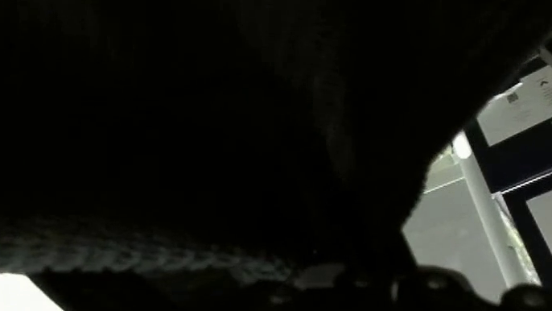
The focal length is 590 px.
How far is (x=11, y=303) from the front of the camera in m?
0.39

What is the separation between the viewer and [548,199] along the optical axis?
0.88m

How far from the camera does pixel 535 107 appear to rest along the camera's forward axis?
95.0 cm

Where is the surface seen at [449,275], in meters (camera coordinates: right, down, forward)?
(0.038, 0.026, 0.128)

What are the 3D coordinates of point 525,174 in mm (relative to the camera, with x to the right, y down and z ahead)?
(380, 30, 911)

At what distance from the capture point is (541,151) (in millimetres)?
912

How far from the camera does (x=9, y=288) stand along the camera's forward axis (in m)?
0.37

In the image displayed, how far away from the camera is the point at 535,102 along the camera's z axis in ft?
3.13

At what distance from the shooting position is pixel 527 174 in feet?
2.98

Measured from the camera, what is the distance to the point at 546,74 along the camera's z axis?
963 mm

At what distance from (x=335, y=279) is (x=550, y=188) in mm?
846

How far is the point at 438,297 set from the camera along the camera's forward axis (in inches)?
4.78

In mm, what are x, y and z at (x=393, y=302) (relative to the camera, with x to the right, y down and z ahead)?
(24, 30, 121)
